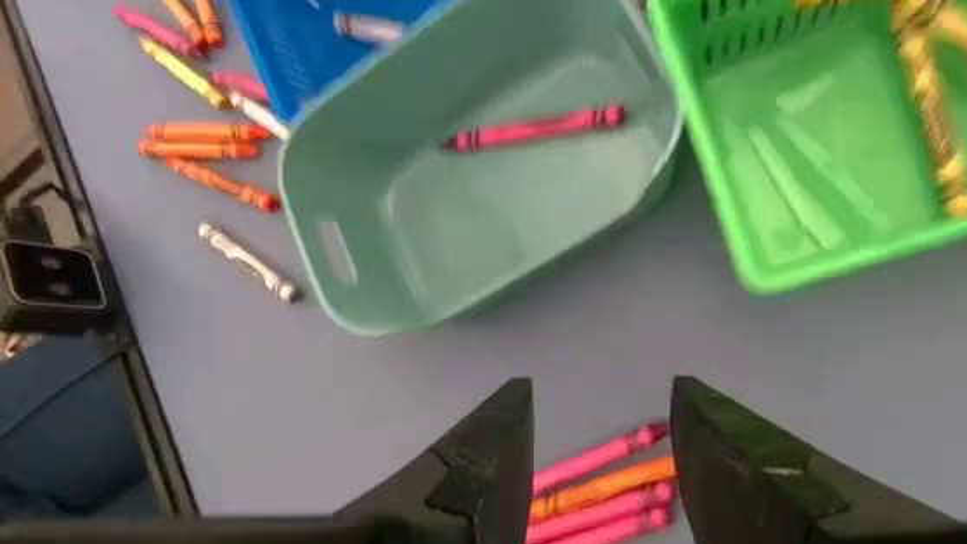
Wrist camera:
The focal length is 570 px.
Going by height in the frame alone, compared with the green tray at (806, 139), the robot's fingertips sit lower.
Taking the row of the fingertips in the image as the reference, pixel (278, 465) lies below it.
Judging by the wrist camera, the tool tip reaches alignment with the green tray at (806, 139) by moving up.
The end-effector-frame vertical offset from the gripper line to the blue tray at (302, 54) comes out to 7.6cm up.
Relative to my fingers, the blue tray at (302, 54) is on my left.
